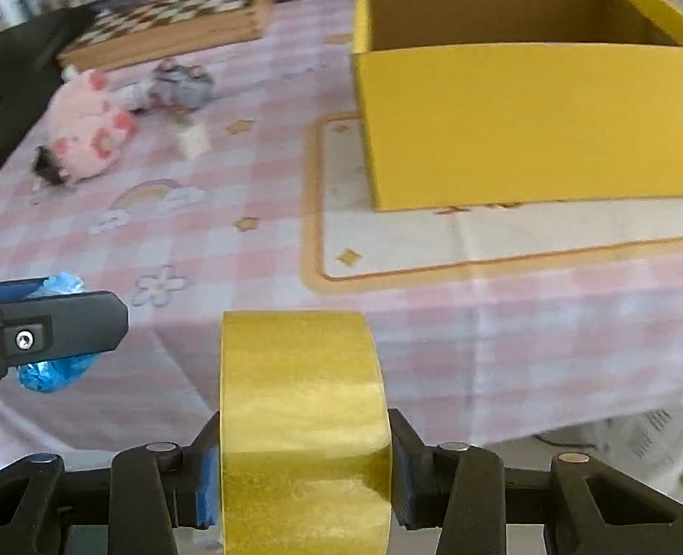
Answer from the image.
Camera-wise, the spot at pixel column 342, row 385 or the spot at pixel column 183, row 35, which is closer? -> the spot at pixel column 342, row 385
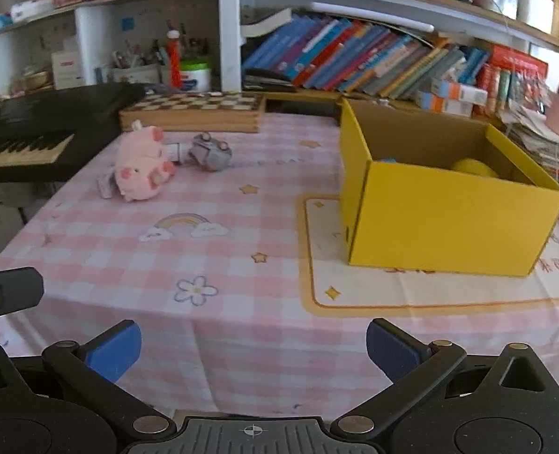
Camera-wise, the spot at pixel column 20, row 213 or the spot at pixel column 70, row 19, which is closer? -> the spot at pixel column 70, row 19
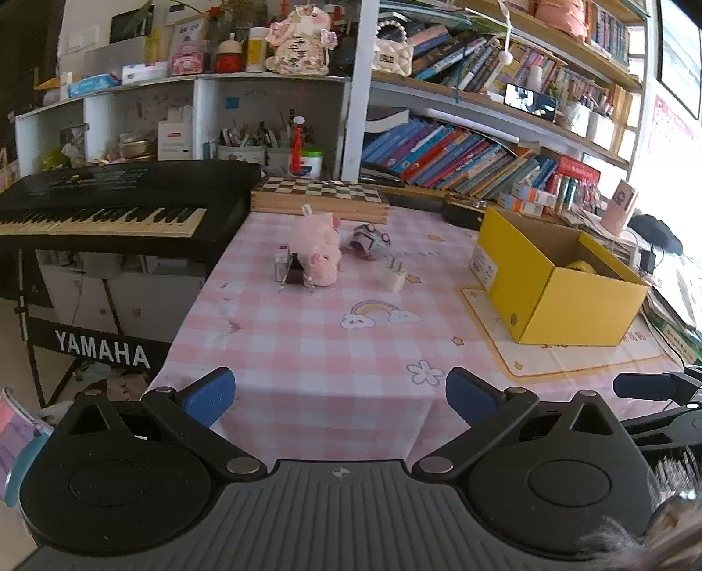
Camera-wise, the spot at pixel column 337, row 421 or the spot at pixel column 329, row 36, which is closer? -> the spot at pixel column 337, row 421
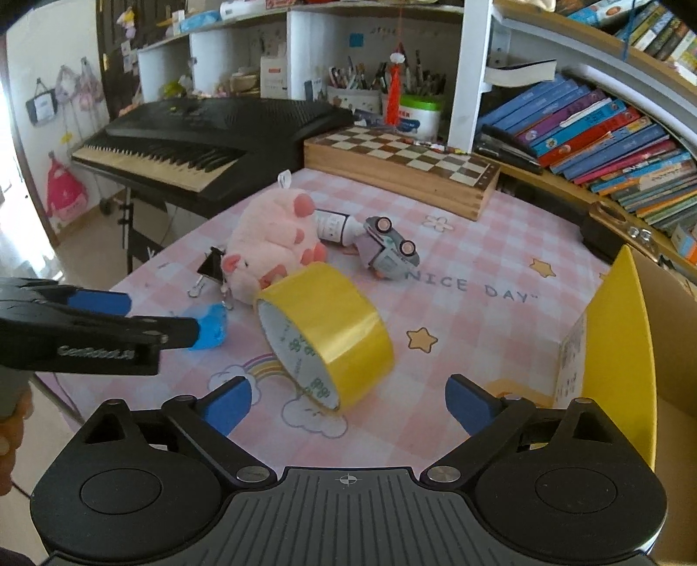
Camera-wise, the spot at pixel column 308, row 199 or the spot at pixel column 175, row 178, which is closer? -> the spot at pixel column 308, row 199
